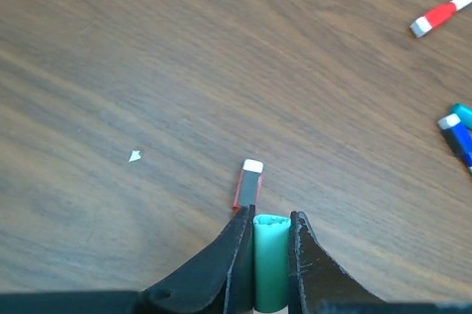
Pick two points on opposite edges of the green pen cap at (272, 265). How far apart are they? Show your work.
True size ≈ 3.1 cm
Edges: (272, 215), (272, 312)
Size in pixels = 312 - 215 = 97 px
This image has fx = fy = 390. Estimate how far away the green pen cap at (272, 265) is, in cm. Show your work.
Depth = focal length × true size / size in pixels = 390 × 3.1 / 97 = 12.5 cm
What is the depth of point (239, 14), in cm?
26.1
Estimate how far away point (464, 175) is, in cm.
28.3
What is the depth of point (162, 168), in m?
0.233
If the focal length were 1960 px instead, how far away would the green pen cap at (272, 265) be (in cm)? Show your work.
Depth = focal length × true size / size in pixels = 1960 × 3.1 / 97 = 62.6 cm
